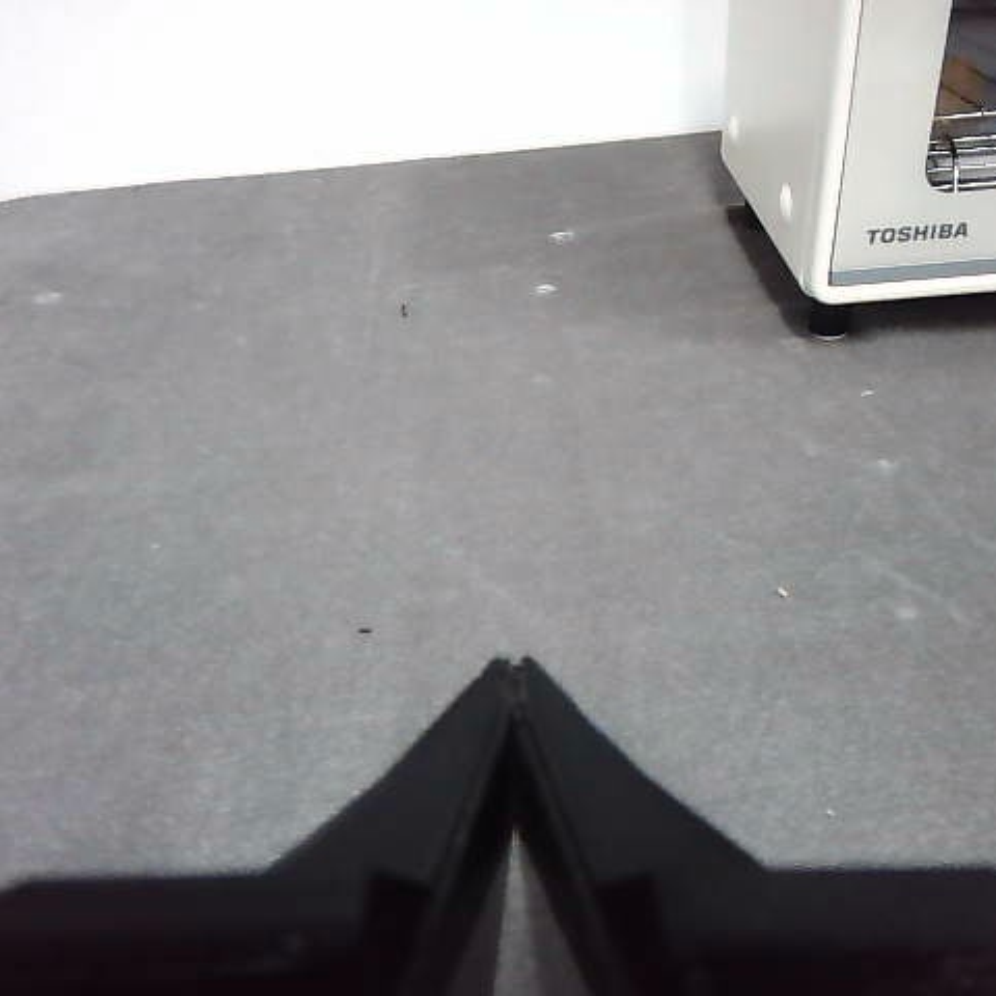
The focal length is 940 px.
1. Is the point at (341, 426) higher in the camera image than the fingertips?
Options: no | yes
yes
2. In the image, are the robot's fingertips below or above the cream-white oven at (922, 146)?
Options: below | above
below
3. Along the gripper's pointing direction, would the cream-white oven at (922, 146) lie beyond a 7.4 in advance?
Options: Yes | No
Yes
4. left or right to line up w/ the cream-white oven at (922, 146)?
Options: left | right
right
